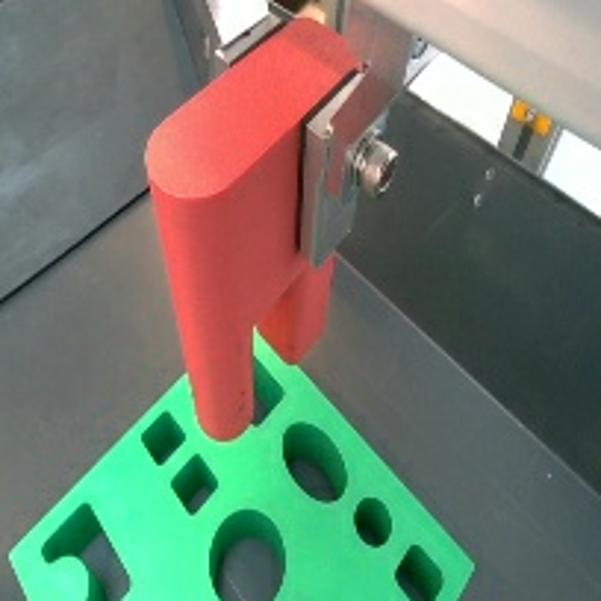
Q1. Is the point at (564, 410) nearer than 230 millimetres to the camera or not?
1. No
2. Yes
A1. 1.

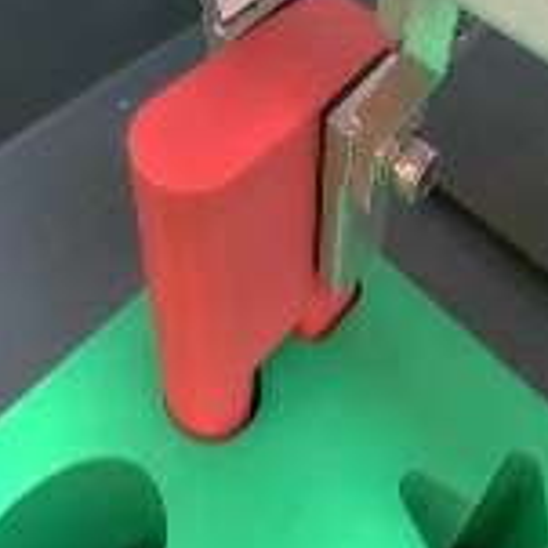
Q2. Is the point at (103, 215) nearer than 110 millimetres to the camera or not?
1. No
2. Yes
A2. 1.

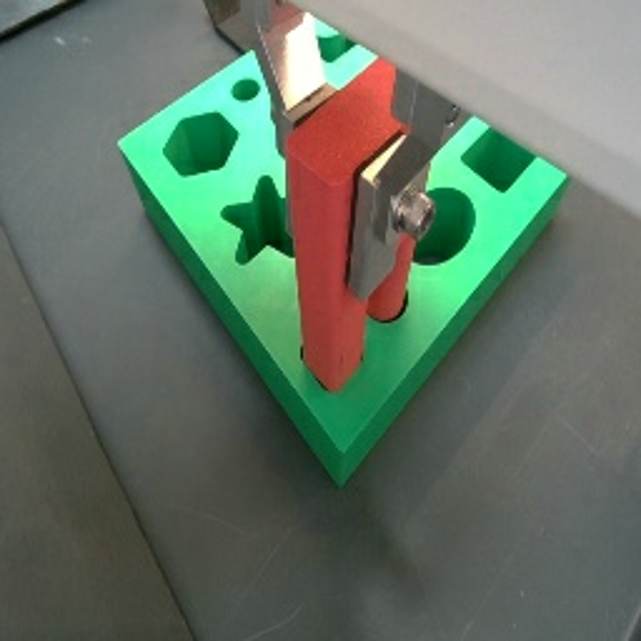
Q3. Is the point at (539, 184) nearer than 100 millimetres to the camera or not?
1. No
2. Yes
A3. 1.

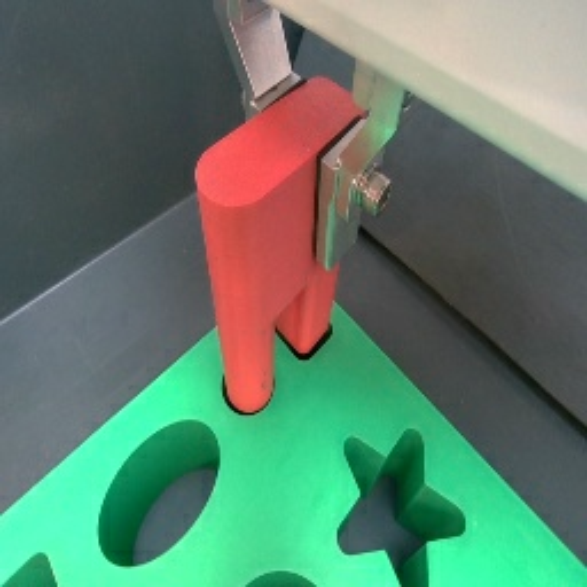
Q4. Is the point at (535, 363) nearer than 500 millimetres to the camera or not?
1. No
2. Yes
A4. 2.

